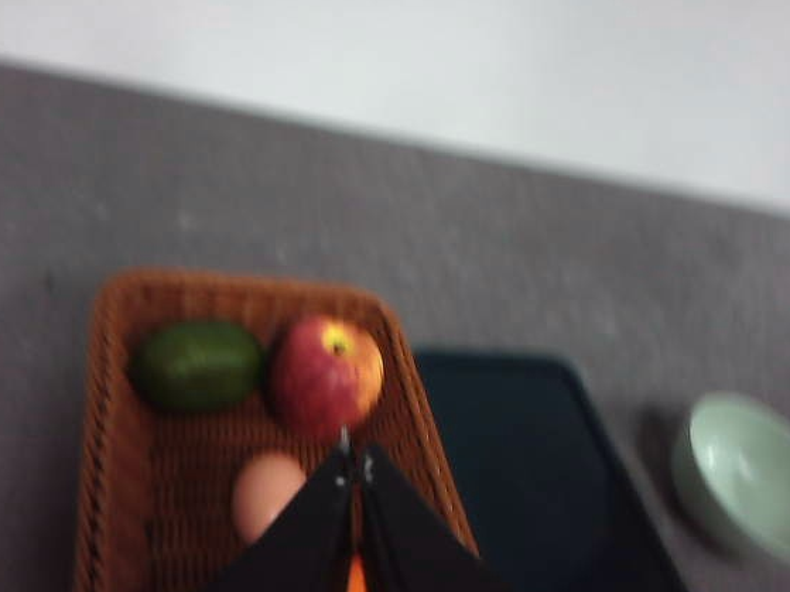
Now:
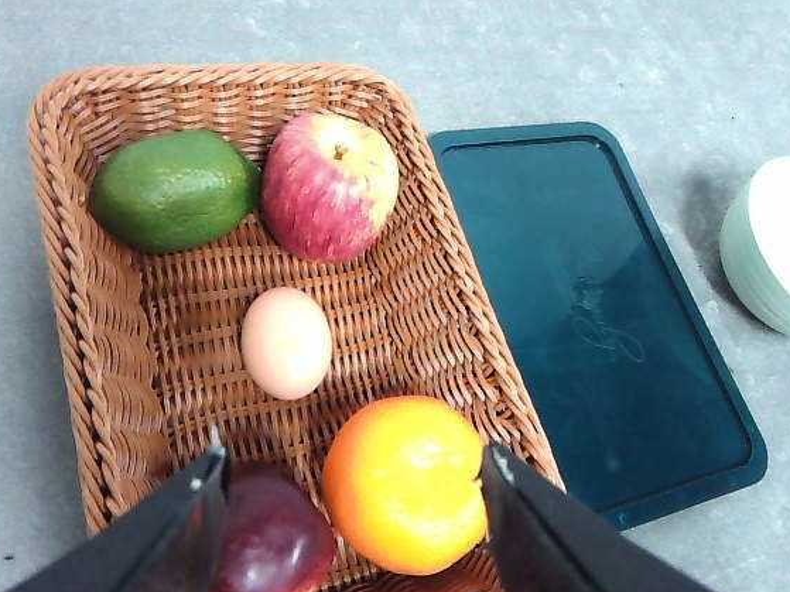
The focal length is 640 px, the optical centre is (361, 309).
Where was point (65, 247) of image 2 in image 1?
[103, 396]
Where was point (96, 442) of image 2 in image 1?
[94, 559]
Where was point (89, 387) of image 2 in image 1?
[97, 510]
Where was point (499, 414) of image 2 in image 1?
hidden
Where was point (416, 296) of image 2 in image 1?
hidden
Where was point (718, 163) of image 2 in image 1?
[668, 402]
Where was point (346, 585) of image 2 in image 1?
out of view
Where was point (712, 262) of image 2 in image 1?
[666, 484]
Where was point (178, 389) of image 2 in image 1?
[167, 534]
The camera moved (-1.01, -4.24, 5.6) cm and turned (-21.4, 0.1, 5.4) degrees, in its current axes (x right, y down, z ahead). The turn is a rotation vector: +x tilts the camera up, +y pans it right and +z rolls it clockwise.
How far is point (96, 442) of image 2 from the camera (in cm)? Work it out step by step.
Match in image 1: (94, 559)
Lens distortion: small
Without the rotation = (94, 559) rotated by (21.4, -0.1, -5.4) degrees = (125, 330)
Parallax in y = 330 - 442 = -112 px
Pixels from centre = 330 - 309 = 21 px
Depth = (focal length * move down - pixels from centre * move ahead) / parallax = (640 * (-4.24) - 21 * 5.6) / (-112) = (-2713.6 - 117.6) / (-112) = -2831.2 / (-112) = 25.3 cm
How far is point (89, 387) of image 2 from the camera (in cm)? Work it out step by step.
Match in image 1: (97, 510)
Lens distortion: small
Without the rotation = (97, 510) rotated by (21.4, -0.1, -5.4) degrees = (117, 288)
Parallax in y = 288 - 387 = -99 px
Pixels from centre = 288 - 309 = -21 px
Depth = (focal length * move down - pixels from centre * move ahead) / parallax = (640 * (-4.24) - (-21) * 5.6) / (-99) = (-2713.6 - (-117.6)) / (-99) = -2596 / (-99) = 26.2 cm
